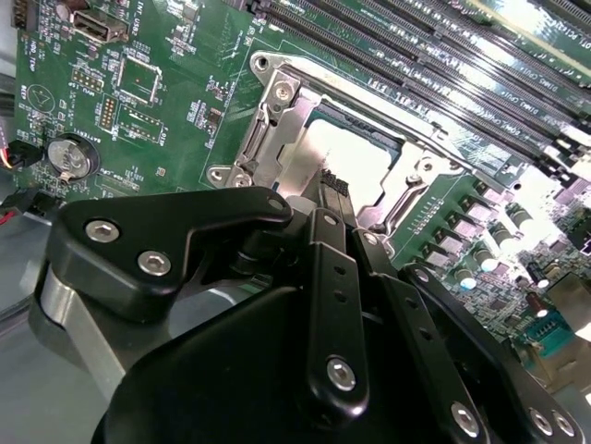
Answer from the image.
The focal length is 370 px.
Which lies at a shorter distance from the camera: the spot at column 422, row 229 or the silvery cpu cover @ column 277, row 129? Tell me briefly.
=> The silvery cpu cover @ column 277, row 129, it seems.
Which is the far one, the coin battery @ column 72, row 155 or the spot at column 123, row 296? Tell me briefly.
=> The coin battery @ column 72, row 155, by depth.
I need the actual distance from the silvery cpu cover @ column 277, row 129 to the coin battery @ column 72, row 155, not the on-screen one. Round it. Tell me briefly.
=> That's roughly 0.10 m.
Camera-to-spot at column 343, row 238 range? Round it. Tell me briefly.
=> Approximately 0.12 m.
